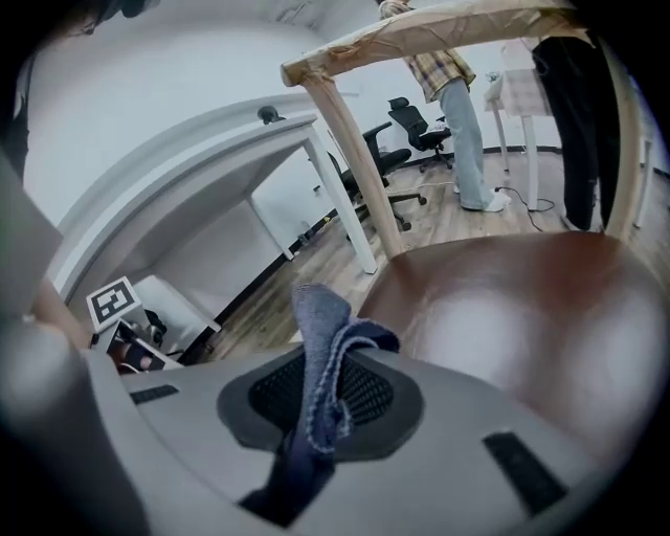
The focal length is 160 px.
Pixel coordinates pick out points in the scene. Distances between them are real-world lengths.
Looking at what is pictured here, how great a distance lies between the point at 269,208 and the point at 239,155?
1075mm

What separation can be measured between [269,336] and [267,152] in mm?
853

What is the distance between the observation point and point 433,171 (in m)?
1.601

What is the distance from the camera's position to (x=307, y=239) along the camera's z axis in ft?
5.253

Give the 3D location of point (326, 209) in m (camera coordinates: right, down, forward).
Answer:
(-0.028, -0.656, 1.762)

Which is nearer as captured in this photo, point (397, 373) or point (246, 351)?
point (397, 373)

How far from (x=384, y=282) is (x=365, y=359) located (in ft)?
0.381

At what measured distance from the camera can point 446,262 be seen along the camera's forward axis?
0.488ft

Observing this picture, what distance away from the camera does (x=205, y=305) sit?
1064 mm

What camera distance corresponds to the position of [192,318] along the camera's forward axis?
3.220ft

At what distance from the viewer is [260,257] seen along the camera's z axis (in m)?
1.327

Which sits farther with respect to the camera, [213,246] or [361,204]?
[361,204]

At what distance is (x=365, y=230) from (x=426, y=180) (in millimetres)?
1059

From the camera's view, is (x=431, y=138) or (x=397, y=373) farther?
(x=431, y=138)

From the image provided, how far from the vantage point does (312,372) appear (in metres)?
0.082

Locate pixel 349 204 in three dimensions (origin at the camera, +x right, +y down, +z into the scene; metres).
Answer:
(0.085, -0.256, 0.623)

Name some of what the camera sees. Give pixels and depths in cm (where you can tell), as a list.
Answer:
- cloth (321, 340): 8.3 cm
- pale wooden backrest rail (418, 37)

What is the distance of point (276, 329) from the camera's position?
2.724ft
